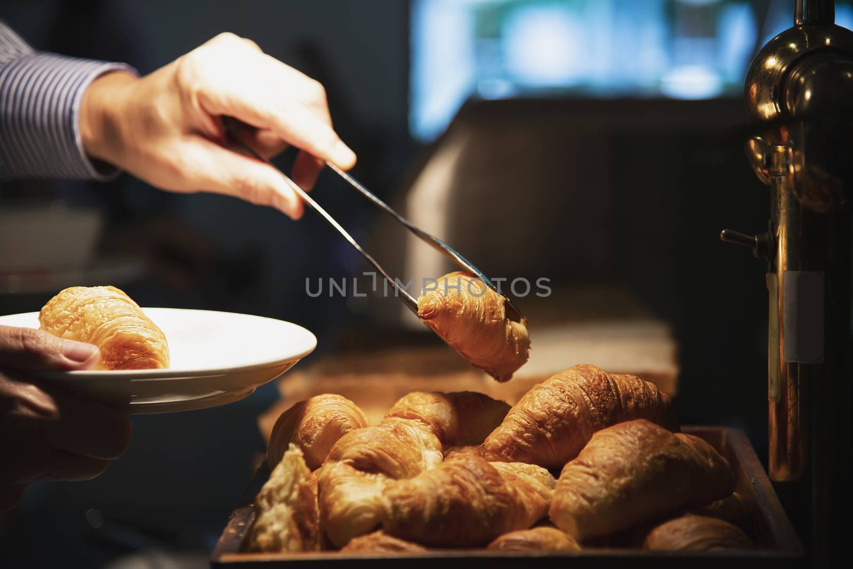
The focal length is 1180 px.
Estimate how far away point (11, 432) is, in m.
0.754
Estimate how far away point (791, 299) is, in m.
0.756
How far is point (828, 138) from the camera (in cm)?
70.5
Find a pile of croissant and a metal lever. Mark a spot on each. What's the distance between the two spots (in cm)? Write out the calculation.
Pile of croissant: pixel (497, 474), depth ≈ 69.2 cm
Metal lever: pixel (749, 242), depth ≈ 77.7 cm
Difference across the image ≈ 22.1 cm
Depth difference = 77.7 − 69.2 = 8.5 cm
Total distance = √(difference across the image² + depth difference²) = √(22.1² + 8.5²) = 23.7 cm
